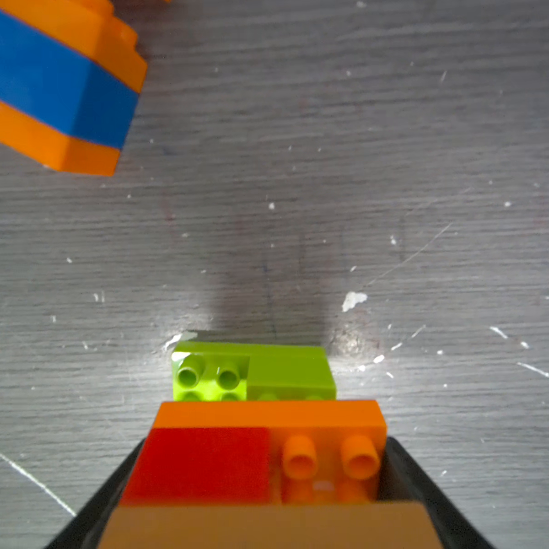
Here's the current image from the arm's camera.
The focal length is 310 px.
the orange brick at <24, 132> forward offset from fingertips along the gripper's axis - 2.5 cm
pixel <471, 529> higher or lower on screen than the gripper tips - lower
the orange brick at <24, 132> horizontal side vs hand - left
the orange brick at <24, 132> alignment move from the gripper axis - left by 6.8 cm, then up by 8.3 cm
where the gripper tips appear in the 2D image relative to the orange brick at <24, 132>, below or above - below
